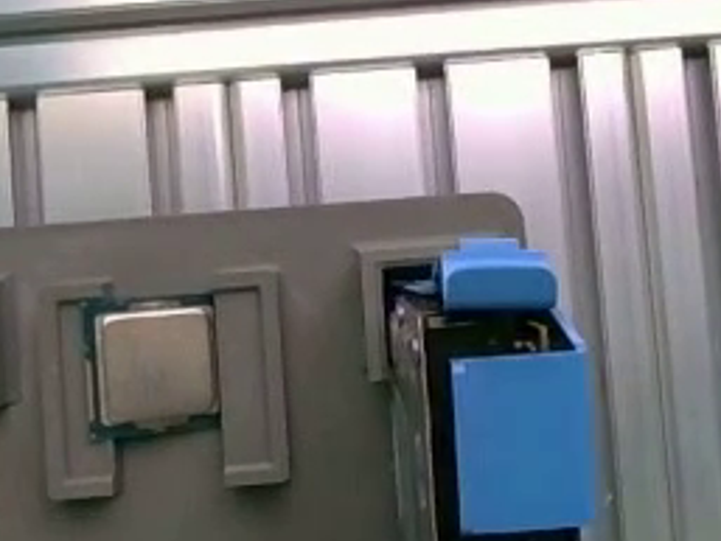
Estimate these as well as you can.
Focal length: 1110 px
Report the depth value at the surface at (144, 206). [metres]
0.322
Does the surface at (346, 29) lie beyond 0.2 meters of the camera?
Yes.
Give the depth of the surface at (85, 298) relative to the camera. [metres]
0.305
What is the direct line distance between the surface at (144, 206) and the surface at (346, 29) (metres)?
0.078
Camera distance of the surface at (152, 183) (metres)?
0.325
What's the range from the camera to the surface at (279, 124) (metres)?
0.323
